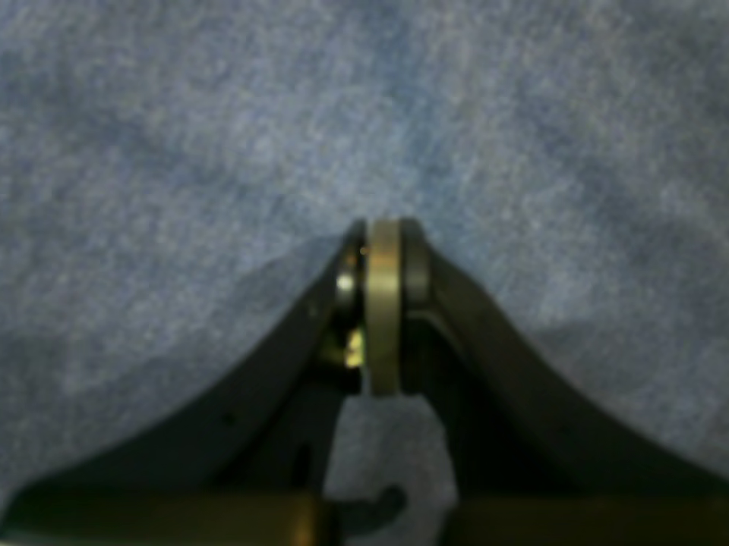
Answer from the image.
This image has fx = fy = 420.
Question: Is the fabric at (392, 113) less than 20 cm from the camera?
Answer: Yes.

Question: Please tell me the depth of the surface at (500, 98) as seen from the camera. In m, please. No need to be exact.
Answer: 0.12 m.

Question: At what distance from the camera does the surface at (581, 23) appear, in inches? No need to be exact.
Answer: 5 in.

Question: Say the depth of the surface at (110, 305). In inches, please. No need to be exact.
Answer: 5 in.

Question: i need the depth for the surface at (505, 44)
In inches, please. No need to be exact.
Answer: 5 in.

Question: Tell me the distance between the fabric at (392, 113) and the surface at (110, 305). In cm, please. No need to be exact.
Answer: 10 cm.

